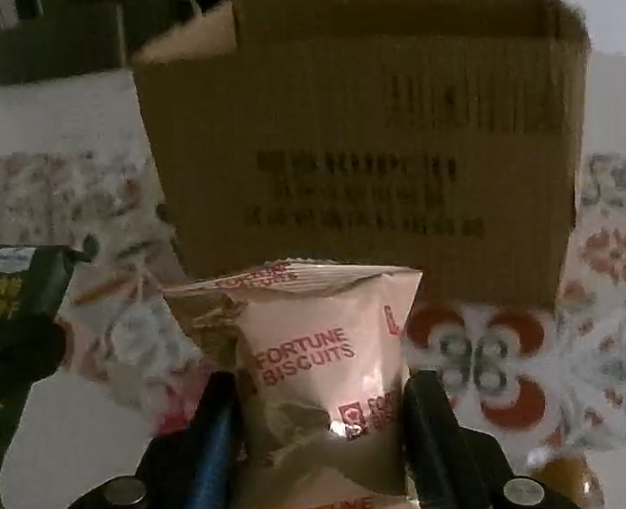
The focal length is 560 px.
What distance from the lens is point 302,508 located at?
0.09 metres

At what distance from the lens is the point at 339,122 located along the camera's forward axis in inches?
10.20

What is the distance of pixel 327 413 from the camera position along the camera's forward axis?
9.9 centimetres

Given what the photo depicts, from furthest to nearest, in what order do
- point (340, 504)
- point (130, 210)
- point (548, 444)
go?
point (130, 210), point (548, 444), point (340, 504)

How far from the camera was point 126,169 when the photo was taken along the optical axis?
0.53m

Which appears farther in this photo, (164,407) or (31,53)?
(31,53)

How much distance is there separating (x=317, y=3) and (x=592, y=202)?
0.24 m

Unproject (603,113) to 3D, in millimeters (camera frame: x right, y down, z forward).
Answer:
(288, -138, 484)

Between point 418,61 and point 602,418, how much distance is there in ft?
0.62

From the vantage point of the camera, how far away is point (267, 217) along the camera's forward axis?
307 mm

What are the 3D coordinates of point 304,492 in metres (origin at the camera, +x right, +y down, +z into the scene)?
(-0.002, 0.043, 0.095)

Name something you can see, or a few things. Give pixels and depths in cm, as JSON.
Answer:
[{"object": "round brown sweet", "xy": [567, 477], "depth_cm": 19.9}, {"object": "green packet", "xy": [9, 293], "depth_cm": 15.6}]

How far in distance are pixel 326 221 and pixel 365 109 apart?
0.230 ft

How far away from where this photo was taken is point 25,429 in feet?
0.91

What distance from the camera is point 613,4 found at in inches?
47.25

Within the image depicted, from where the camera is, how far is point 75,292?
374 mm

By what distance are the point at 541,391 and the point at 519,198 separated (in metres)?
0.10

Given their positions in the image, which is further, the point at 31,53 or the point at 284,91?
the point at 31,53
